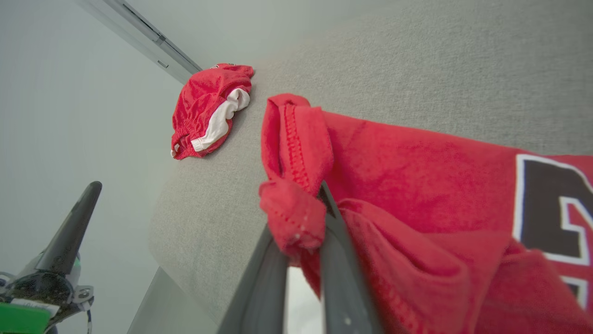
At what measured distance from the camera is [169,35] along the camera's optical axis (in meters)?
1.004

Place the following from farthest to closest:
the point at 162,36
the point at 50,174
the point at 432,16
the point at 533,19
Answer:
the point at 162,36, the point at 50,174, the point at 432,16, the point at 533,19

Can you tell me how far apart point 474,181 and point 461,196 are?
13 millimetres

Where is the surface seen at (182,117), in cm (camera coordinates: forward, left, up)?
(47.7, 23.9, 10.2)

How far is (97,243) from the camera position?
75.5 cm

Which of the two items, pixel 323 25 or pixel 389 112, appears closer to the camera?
pixel 389 112

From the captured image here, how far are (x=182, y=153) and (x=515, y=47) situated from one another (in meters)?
0.555

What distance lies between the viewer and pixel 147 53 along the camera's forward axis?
824 mm

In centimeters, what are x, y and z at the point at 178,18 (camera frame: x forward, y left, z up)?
(90.4, 47.7, 59.6)

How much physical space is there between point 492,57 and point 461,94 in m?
0.043

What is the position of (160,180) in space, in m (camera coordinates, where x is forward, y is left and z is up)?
(0.887, 0.530, -0.056)

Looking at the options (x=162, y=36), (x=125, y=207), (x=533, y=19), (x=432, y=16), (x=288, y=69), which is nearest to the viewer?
(x=533, y=19)

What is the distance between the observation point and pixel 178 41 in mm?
1024

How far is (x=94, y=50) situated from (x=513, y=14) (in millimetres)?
1026

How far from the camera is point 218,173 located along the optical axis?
375mm

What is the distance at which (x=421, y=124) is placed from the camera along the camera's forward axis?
20.0 cm

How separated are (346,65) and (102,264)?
991mm

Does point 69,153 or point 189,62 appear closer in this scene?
point 69,153

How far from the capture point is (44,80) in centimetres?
63.2

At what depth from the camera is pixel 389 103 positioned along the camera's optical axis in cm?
23.0

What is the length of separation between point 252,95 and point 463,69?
33.3 centimetres

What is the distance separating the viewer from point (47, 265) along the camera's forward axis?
178 mm
